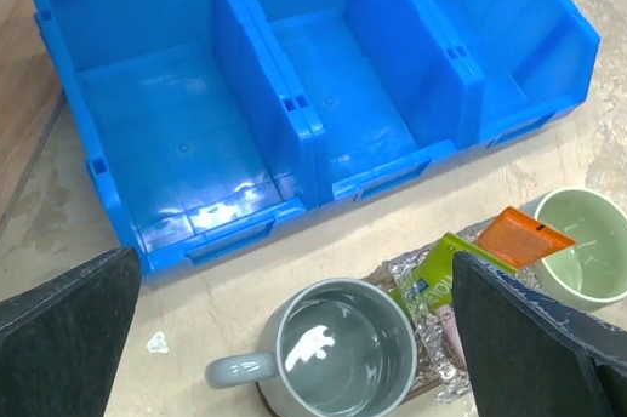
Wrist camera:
> How far is it from the fingertips to the handle at x=243, y=369?
A: 125 millimetres
B: 498 millimetres
C: 315 millimetres
D: 199 millimetres
D
